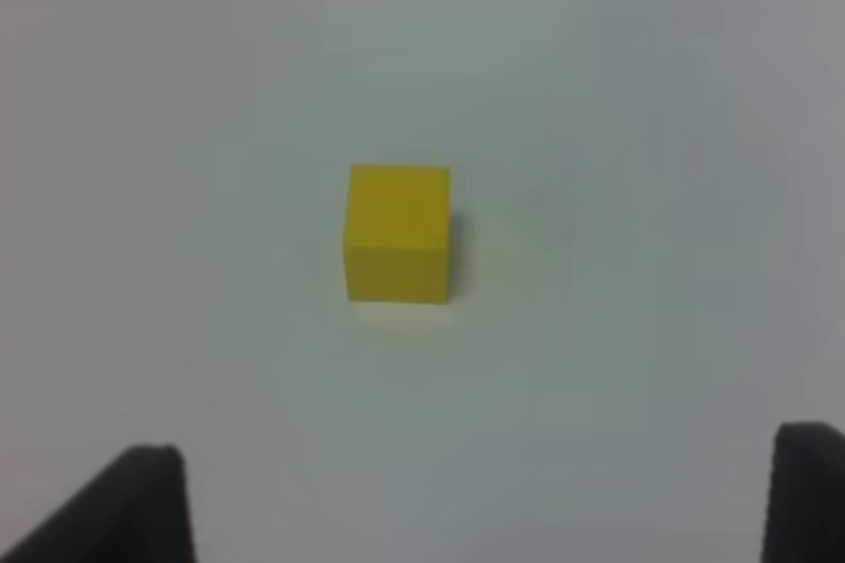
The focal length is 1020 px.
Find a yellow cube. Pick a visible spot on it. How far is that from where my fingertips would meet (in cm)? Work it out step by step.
Where the fingertips would meet: pixel (457, 480), depth ≈ 12.0 cm
Yellow cube: pixel (396, 232), depth ≈ 38.3 cm
Ahead = object depth - fingertip depth = 38.3 - 12.0 = 26.3 cm
Right of the fingertips ≈ -1.7 cm
Down from the fingertips ≈ -2.8 cm
Distance = sqrt(ahead^2 + right^2 + down^2) = sqrt(26.3^2 + (-1.7)^2 + (-2.8)^2) = 26.5 cm
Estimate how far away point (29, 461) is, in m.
0.36
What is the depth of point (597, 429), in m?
0.38
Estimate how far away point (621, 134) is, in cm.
46.4
